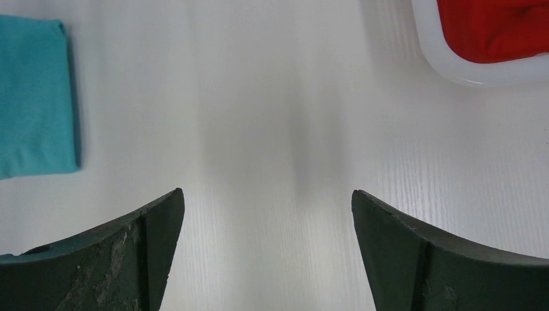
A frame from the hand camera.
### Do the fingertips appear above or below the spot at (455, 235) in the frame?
The fingertips appear above the spot at (455, 235) in the frame.

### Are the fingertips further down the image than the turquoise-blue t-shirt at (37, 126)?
Yes.

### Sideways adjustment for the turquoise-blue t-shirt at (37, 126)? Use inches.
Should be 12.5 in left.

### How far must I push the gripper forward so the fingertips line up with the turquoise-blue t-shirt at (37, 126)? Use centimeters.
19.4 cm.

